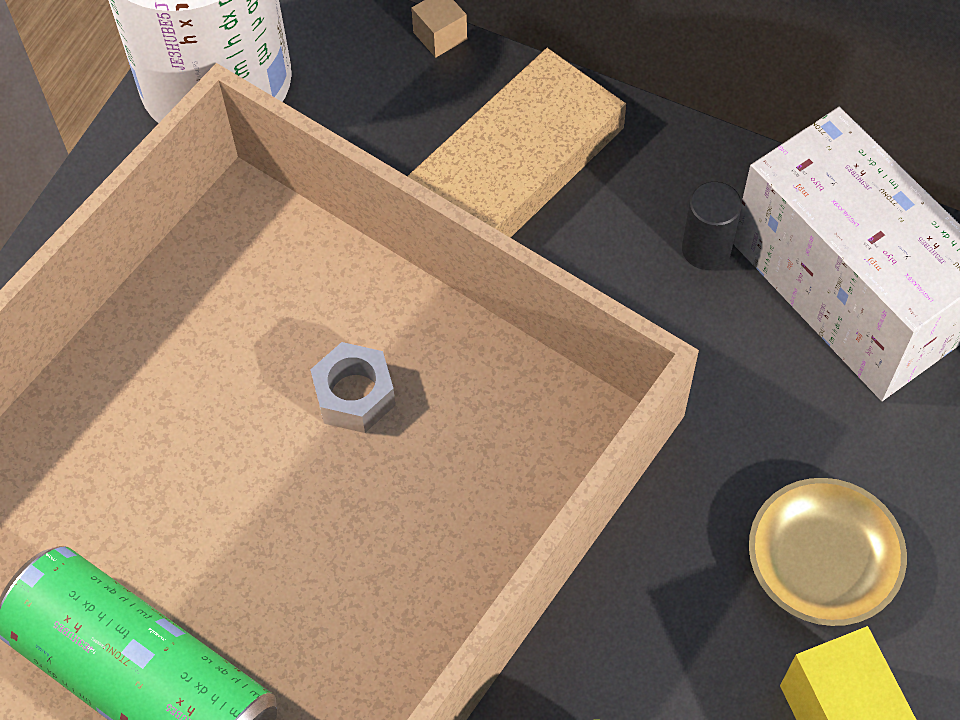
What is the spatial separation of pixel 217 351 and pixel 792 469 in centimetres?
30.7

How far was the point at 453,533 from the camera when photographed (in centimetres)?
84.6

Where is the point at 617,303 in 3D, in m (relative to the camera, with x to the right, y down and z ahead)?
(0.067, -0.028, 0.822)

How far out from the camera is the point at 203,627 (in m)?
0.825

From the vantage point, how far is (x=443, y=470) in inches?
33.91

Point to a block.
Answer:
(439, 25)

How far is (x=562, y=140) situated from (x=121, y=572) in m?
0.330

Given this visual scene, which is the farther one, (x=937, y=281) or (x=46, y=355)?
(x=46, y=355)

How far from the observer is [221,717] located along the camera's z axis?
2.463 feet

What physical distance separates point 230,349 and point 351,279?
76 mm

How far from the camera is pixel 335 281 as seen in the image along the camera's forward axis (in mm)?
913

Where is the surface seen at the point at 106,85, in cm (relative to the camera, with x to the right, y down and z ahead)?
(-46.3, -34.0, 208.5)

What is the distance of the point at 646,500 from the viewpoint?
2.806 feet

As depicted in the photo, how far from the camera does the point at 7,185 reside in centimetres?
137.4

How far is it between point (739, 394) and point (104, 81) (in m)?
1.396

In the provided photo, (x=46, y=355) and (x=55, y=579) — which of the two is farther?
(x=46, y=355)

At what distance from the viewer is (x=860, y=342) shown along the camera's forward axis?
86.1 cm

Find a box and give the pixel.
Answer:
[524, 144]
